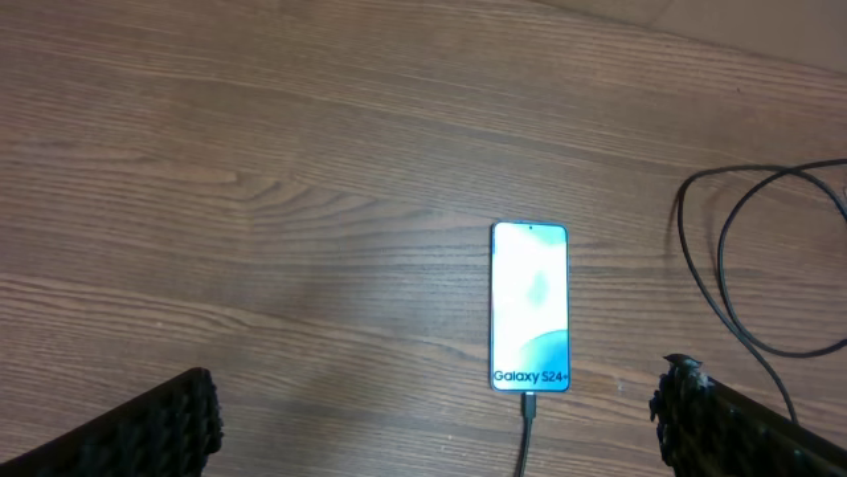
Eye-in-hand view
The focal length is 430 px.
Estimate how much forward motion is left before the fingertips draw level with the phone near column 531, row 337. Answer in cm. 24.8cm more.
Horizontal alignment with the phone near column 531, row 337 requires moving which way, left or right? I'd say right.
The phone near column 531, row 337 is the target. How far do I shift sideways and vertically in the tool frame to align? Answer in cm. Move 9.9cm to the right and 18.5cm down.
